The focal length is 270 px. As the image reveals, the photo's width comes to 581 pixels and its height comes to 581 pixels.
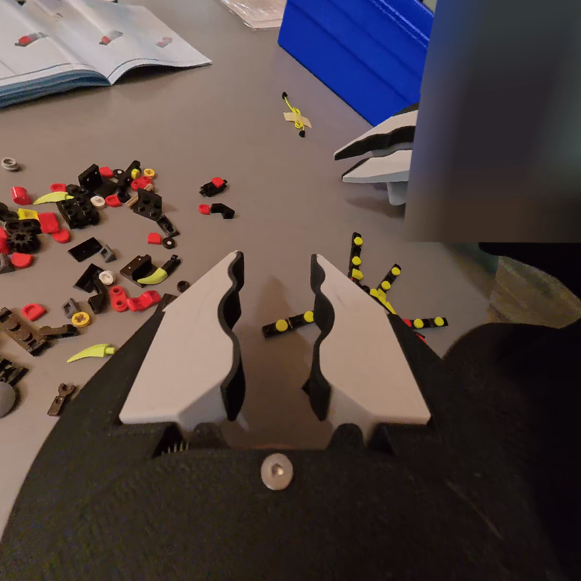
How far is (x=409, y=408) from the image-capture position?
67mm

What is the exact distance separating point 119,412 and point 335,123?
0.400 m

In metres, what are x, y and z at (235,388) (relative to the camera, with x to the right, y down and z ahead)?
(-0.015, 0.026, 0.073)

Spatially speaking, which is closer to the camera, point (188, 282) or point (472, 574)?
point (472, 574)

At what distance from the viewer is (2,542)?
9.1 centimetres

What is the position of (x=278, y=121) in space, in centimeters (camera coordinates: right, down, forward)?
(-1.4, -19.4, 31.0)

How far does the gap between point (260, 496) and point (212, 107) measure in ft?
1.065

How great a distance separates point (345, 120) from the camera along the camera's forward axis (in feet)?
1.239

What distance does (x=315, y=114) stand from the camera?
35.0 cm

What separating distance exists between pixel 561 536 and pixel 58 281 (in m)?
0.316

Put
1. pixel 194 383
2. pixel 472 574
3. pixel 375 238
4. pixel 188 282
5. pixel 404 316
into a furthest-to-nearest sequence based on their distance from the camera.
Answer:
pixel 375 238
pixel 404 316
pixel 188 282
pixel 194 383
pixel 472 574

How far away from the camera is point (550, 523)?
16.7cm

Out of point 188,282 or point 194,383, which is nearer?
point 194,383

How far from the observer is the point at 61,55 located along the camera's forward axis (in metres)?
0.201

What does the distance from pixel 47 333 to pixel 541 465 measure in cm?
30.6

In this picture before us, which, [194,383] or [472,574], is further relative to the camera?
[194,383]

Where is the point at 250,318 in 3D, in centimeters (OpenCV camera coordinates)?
(-2.8, 1.9, 18.8)

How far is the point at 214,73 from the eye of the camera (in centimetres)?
30.1

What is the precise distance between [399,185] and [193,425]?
0.265 meters

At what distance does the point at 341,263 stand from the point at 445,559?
0.216 metres

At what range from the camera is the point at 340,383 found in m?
0.072

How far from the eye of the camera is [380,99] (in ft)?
1.223

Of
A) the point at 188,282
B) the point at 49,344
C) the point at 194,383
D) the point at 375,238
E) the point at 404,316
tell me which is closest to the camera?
the point at 194,383
